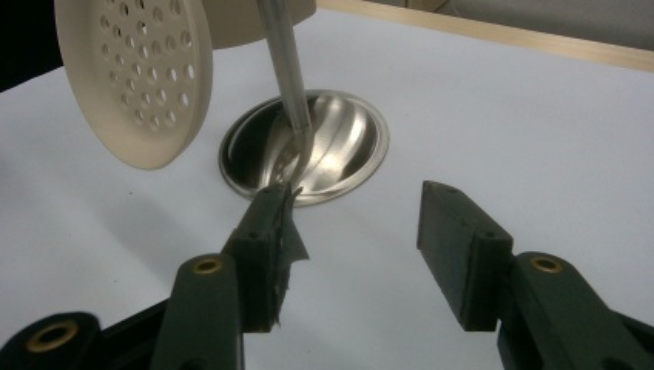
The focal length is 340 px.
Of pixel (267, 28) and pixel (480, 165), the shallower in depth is pixel (267, 28).
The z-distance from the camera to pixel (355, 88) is 34.4 cm.
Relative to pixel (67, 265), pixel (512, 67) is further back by 9.9 cm.
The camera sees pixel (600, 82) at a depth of 30.8 cm.
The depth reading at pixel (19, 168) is 31.5 cm.
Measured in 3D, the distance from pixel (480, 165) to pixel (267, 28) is 18.6 cm.
